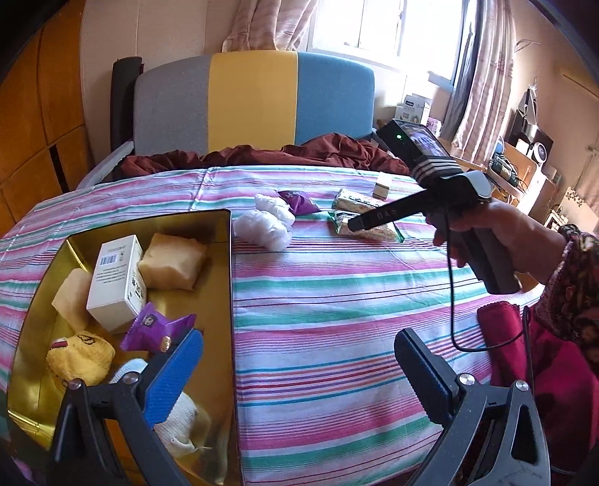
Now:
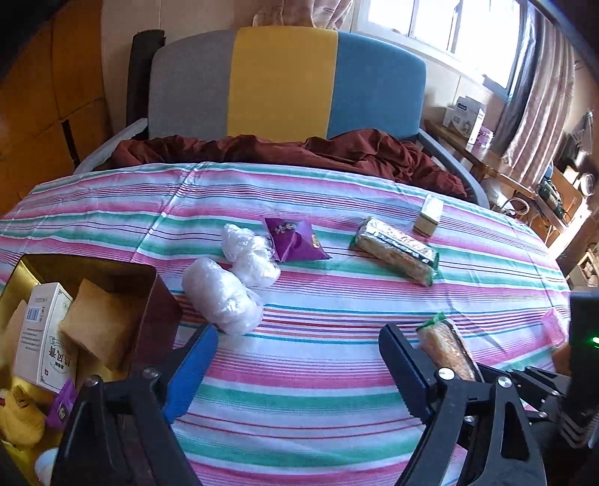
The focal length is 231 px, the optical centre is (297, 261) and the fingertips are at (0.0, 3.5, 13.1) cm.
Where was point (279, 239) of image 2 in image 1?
[290, 200]
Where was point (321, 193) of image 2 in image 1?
[305, 179]
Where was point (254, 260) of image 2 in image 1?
[280, 210]
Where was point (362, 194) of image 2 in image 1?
[333, 178]
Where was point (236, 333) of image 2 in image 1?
[276, 250]
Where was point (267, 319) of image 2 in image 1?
[293, 243]
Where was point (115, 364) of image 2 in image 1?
[192, 283]
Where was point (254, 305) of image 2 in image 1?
[287, 230]
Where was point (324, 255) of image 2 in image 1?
[319, 209]
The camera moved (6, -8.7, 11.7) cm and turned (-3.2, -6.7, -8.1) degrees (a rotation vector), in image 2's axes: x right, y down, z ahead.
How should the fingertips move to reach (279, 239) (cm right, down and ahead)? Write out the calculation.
In image 1: (290, 200)
Lens distortion: small
Corrected for the turn = (290, 200) rotated by (3.2, 6.7, 8.1) degrees = (327, 187)
Disparity in y = 187 - 239 = -52 px
Pixels from centre = 187 - 261 = -74 px
Depth = (focal length * move down - pixels from centre * move ahead) / disparity = (231 * (-8.7) - (-74) * 11.7) / (-52) = (-2009.7 - (-865.8)) / (-52) = -1143.9 / (-52) = 22.0 cm
Right of the camera = (x - centre x) * depth / focal length = (279 - 297) * 22.0 / 231 = -1.7 cm
Down from the camera = (y - centre y) * depth / focal length = (239 - 261) * 22.0 / 231 = -2.1 cm
From the fingertips = (right, down, depth) - fingertips = (-1.7, -2.1, 22.0) - (0.0, 3.5, 13.1) = (-1.7, -5.6, 8.9) cm
Would the fingertips close on that exact spot? no
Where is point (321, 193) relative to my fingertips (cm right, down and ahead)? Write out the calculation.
In image 1: (305, 179)
Lens distortion: too large to triangulate
Estimated depth ~ 31.9 cm
Right of the camera ~ 3.4 cm
Down from the camera ~ -9.8 cm
From the fingertips = (right, down, depth) - fingertips = (3.4, -9.8, 31.9) - (0.0, 3.5, 13.1) = (3.4, -13.3, 18.8) cm
Would the fingertips close on that exact spot? no
